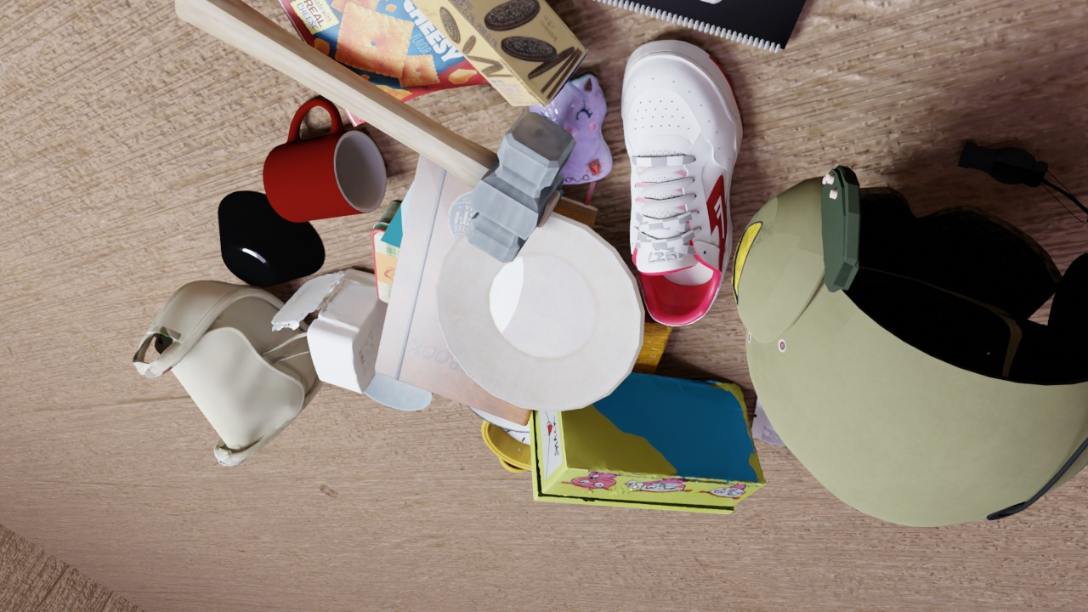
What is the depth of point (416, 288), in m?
0.71
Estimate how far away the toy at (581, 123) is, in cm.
62.1
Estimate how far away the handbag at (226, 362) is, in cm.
88.2
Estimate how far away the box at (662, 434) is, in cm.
78.1
